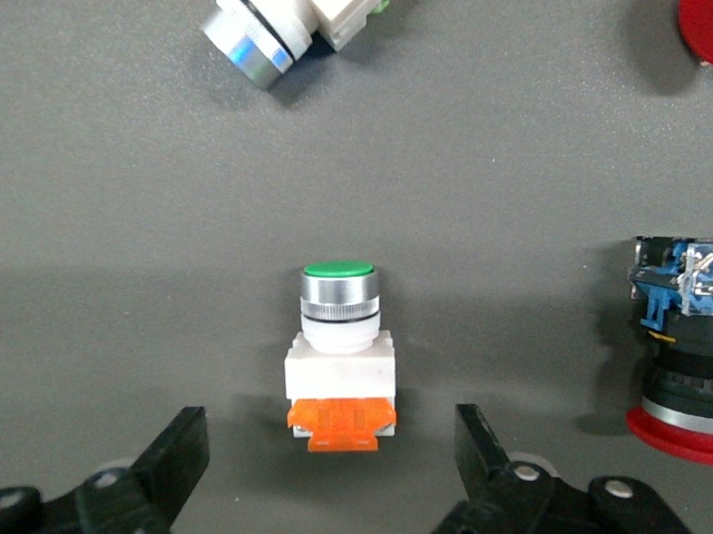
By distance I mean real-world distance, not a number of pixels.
The estimated distance from the point at column 270, row 73 to the point at column 115, row 211 is 3.1 in.
The distance from the point at column 496, row 327 to the point at column 78, row 198 is 6.6 in.
Between the point at column 270, row 73 and the point at column 145, row 284, the more distant from the lens is the point at column 145, row 284.
The distance from the camera to the point at column 515, row 128 is 6.1 in.
The straight-line distance between the point at column 145, row 284 and the point at column 655, row 402 is 7.6 in.
